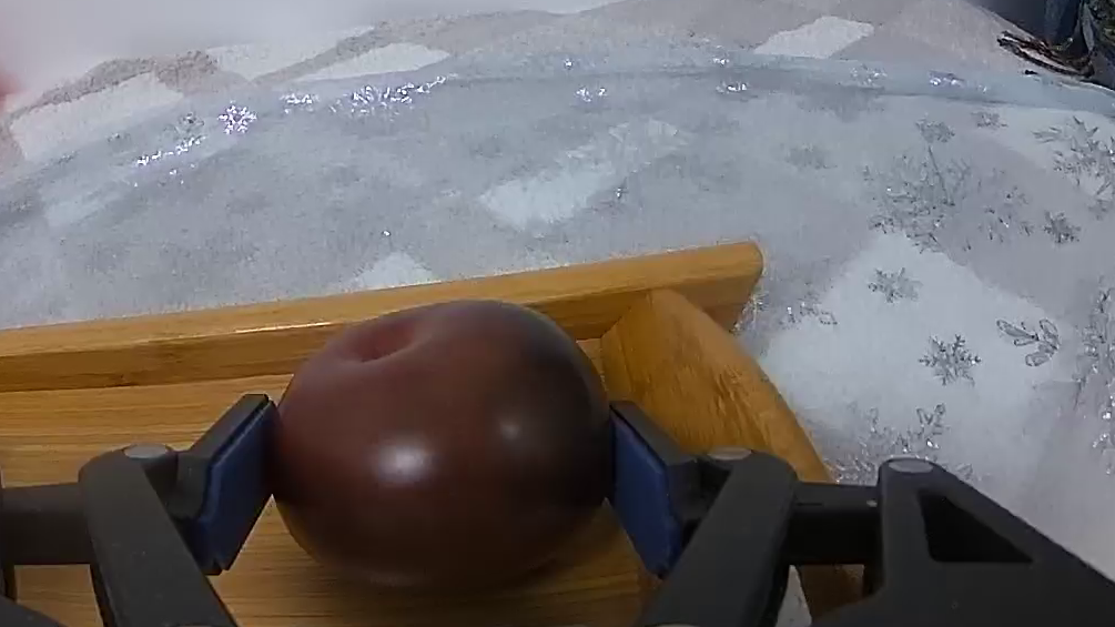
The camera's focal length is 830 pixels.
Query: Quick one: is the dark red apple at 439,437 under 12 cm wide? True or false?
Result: true
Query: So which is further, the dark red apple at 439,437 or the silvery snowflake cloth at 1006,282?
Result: silvery snowflake cloth
